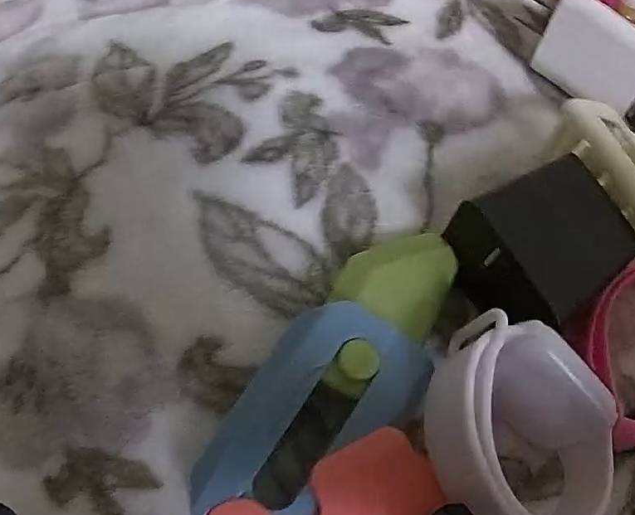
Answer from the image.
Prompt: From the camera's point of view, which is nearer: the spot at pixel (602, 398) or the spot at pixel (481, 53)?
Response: The spot at pixel (602, 398).

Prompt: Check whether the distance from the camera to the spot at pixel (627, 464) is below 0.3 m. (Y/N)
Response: Y.

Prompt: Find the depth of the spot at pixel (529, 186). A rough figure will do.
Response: About 0.13 m.

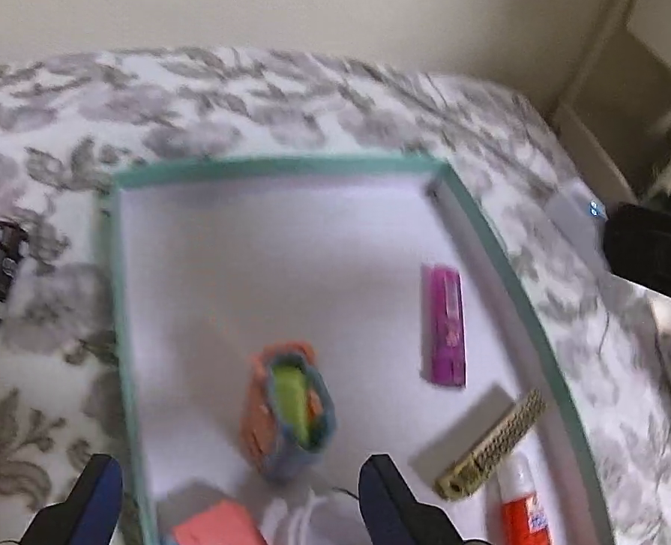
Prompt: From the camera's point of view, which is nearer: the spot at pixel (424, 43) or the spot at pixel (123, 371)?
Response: The spot at pixel (123, 371).

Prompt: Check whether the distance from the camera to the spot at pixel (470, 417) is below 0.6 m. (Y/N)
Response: Y.

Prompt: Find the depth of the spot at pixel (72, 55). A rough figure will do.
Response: About 0.37 m.

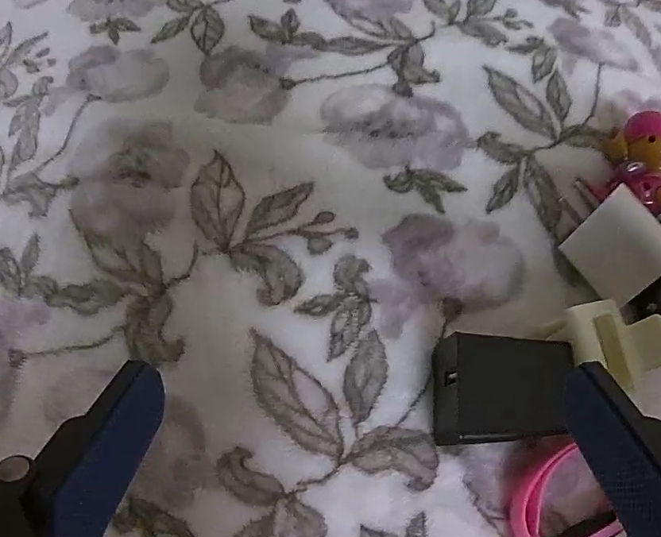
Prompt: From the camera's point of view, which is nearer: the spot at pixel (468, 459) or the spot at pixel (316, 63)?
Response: The spot at pixel (468, 459).

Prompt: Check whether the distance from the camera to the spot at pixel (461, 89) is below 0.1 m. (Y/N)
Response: N.

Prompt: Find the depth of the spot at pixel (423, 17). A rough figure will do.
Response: About 0.27 m.

